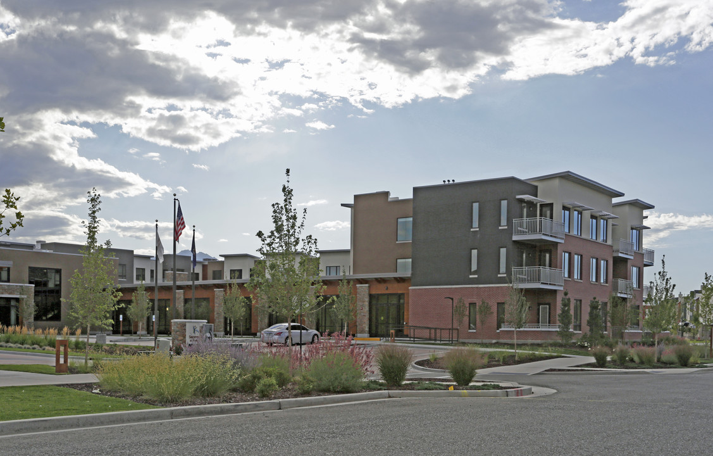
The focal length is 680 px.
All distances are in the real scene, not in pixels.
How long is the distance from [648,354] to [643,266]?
36552mm

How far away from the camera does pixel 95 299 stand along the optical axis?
83.3 ft

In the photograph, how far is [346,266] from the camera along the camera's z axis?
230 feet

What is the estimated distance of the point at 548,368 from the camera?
1052 inches

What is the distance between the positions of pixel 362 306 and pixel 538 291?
13929 mm

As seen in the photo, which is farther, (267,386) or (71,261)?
(71,261)

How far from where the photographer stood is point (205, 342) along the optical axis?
50.8 feet

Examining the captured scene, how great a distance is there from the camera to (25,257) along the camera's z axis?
207 feet

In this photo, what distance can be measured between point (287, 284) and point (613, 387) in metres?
9.95

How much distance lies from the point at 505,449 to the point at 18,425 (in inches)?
284

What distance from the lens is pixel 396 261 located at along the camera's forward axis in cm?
5594

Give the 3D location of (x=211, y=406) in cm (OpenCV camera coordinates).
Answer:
(-269, 331, 1263)

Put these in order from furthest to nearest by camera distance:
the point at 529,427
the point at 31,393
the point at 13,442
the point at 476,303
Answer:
1. the point at 476,303
2. the point at 31,393
3. the point at 529,427
4. the point at 13,442

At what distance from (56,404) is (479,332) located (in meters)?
37.4

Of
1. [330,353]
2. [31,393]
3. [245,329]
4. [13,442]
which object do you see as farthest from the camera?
[245,329]

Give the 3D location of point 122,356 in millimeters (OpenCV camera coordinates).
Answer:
(-8332, 4582, 24250)

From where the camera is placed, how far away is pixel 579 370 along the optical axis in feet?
87.2

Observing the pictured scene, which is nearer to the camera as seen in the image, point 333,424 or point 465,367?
point 333,424

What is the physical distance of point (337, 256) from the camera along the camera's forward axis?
231 feet

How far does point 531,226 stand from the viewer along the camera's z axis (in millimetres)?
45844

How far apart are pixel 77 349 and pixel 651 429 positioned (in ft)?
83.7

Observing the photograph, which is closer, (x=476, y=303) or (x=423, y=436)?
(x=423, y=436)

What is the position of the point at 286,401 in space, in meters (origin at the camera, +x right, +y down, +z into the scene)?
(-1.41, 3.48, 13.66)
